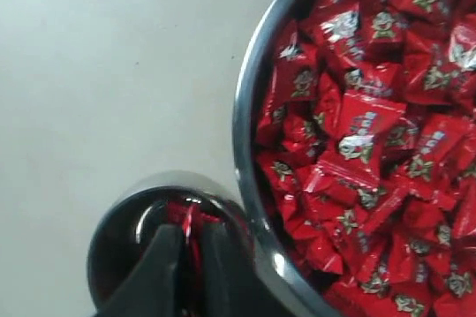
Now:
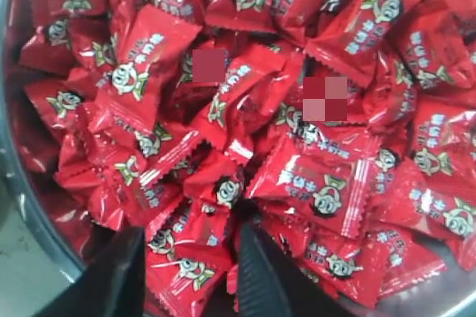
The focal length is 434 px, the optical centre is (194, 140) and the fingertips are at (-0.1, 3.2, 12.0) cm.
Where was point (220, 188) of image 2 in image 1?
[439, 231]
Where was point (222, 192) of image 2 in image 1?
[442, 234]
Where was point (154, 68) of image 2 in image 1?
[375, 138]
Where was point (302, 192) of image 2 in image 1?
out of view
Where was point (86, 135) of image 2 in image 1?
[303, 195]
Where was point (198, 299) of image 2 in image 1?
out of view
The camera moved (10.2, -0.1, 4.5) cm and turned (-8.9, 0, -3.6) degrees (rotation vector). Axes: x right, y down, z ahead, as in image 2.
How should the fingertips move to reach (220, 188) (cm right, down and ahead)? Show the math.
In image 1: (439, 231)
Lens distortion: small
With the camera's turn undone = (439, 231) rotated by (8.9, 0, 3.6) degrees = (429, 177)
Disparity in x = 429 - 220 = 209 px
Pixels from centre = 429 - 194 = 235 px
Depth = (focal length * move right - pixels from centre * move ahead) / disparity = (434 * 10.2 - 235 * 4.5) / 209 = (4426.8 - 1057.5) / 209 = 3369.3 / 209 = 16.1 cm
Right of the camera = (x - centre x) * depth / focal length = (220 - 194) * 16.1 / 434 = 1.0 cm
Down from the camera = (y - centre y) * depth / focal length = (188 - 140) * 16.1 / 434 = 1.8 cm
Offset = (right, down, depth) - fingertips = (1.0, 1.8, 16.1) - (-0.1, 3.2, 12.0) = (1.1, -1.4, 4.1) cm
Between the fingers? no
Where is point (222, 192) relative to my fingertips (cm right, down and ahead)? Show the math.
In image 1: (442, 234)
Lens distortion: small
With the camera's turn undone = (442, 234) rotated by (8.9, 0, 3.6) degrees = (432, 180)
Disparity in x = 432 - 222 = 210 px
Pixels from centre = 432 - 194 = 238 px
Depth = (focal length * move right - pixels from centre * move ahead) / disparity = (434 * 10.2 - 238 * 4.5) / 210 = (4426.8 - 1071) / 210 = 3355.8 / 210 = 16.0 cm
Right of the camera = (x - centre x) * depth / focal length = (222 - 194) * 16.0 / 434 = 1.0 cm
Down from the camera = (y - centre y) * depth / focal length = (192 - 140) * 16.0 / 434 = 1.9 cm
Offset = (right, down, depth) - fingertips = (1.0, 1.9, 16.0) - (-0.1, 3.2, 12.0) = (1.1, -1.3, 4.0) cm
Between the fingers? no
